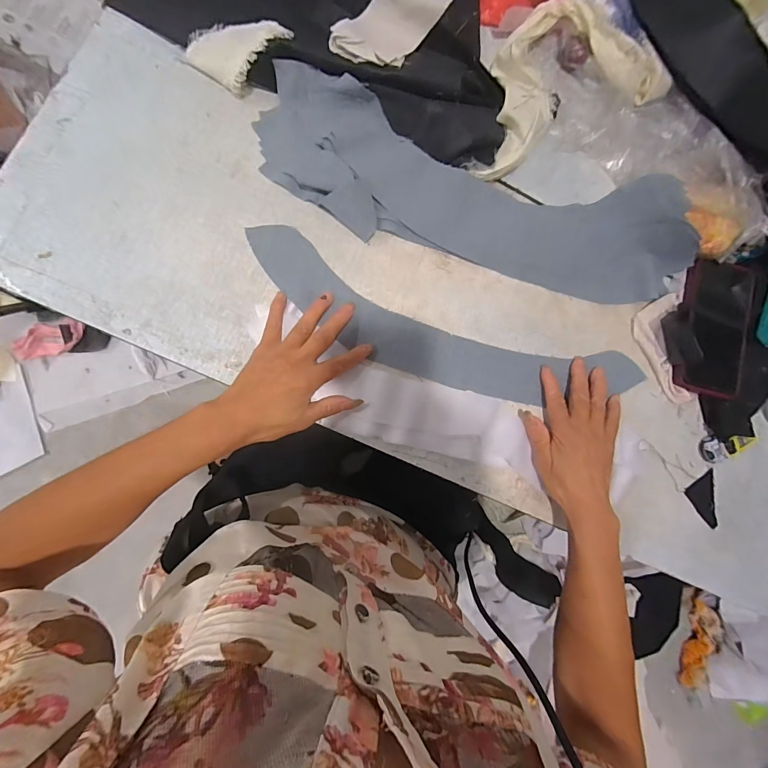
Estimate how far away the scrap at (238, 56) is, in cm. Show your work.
Opposite edges: (273, 20), (217, 82)
Actual size ≈ 8.4 cm
Size in pixels = √((273 − 217)² + (82 − 20)²) = 84 px
Focal length ≈ 360 px
Depth = focal length × actual size ÷ size in pixels = 360 × 8.4 ÷ 84 = 36.0 cm
